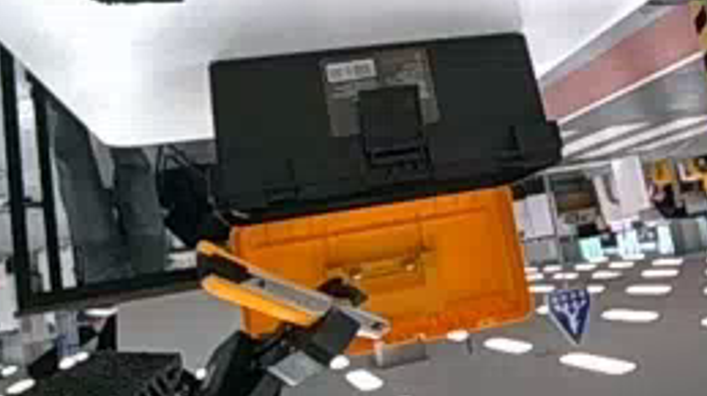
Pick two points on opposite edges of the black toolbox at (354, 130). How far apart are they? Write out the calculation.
True size ≈ 32.8 cm
Opposite edges: (217, 144), (543, 111)
Size in pixels = √((543 − 217)² + (144 − 111)²) = 328 px
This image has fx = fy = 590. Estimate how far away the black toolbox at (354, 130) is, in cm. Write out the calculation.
Depth = focal length × true size ÷ size in pixels = 590 × 32.8 ÷ 328 = 59.0 cm
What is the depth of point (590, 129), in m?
5.978
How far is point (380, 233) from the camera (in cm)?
78.2
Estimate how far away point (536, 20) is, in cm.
61.8
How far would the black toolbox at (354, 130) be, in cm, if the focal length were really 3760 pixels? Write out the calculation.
Depth = focal length × true size ÷ size in pixels = 3760 × 32.8 ÷ 328 = 376.0 cm
